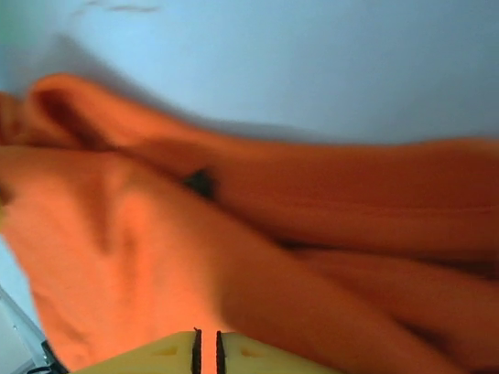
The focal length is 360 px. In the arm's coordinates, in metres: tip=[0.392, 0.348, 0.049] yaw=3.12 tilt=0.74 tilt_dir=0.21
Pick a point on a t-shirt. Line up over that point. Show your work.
T-shirt: at (143, 238)
Spot straight below the gripper: (225, 332)
Gap right in the picture ≈ -0.037 m
Gap up in the picture ≈ 0.010 m
Picture right, in the arm's axes = (cos(yaw), sin(yaw)) = (cos(3.12), sin(3.12)) = (-1.000, 0.022)
Picture up, in the arm's axes = (-sin(yaw), cos(yaw)) = (-0.022, -1.000)
Move = gap right × picture right + gap up × picture up = -0.037 × (-1.000, 0.022) + 0.010 × (-0.022, -1.000) = (0.037, -0.011) m
New position = tip + move = (0.392, 0.348) + (0.037, -0.011) = (0.429, 0.337) m
Length of the move = √(0.037² + (-0.011)²) = 0.039 m
Lined up before the move (within 0.02 m)? 0.039 ≥ 0.02, so no
